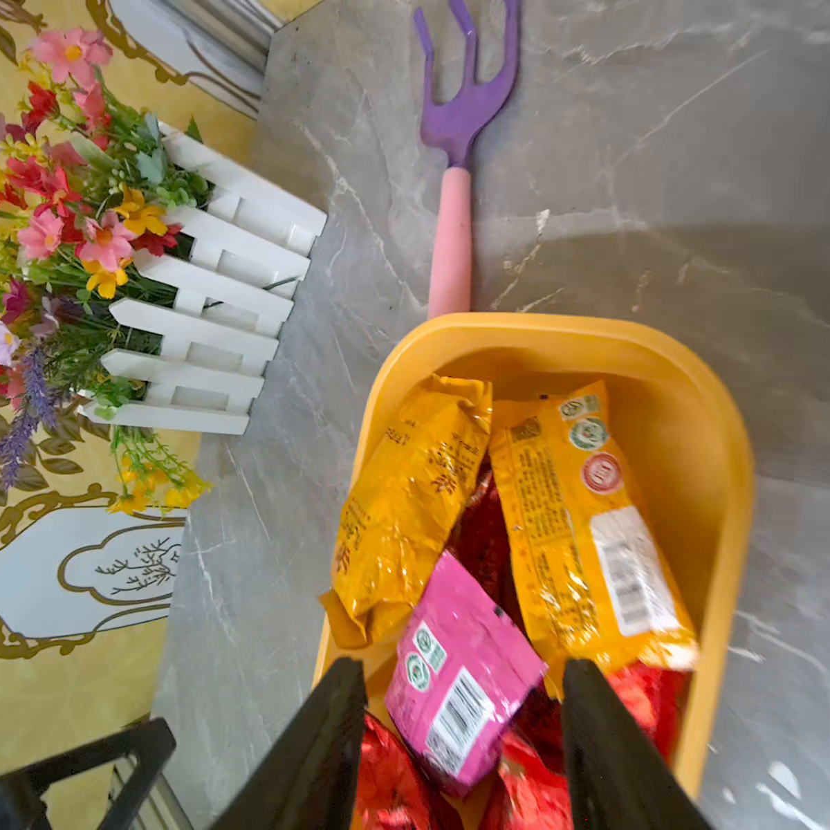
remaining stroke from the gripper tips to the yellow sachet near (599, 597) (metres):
0.056
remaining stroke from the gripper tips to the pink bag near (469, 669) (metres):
0.051
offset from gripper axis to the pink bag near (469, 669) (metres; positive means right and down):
(+0.005, +0.064)
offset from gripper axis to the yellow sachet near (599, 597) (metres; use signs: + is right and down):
(+0.049, +0.036)
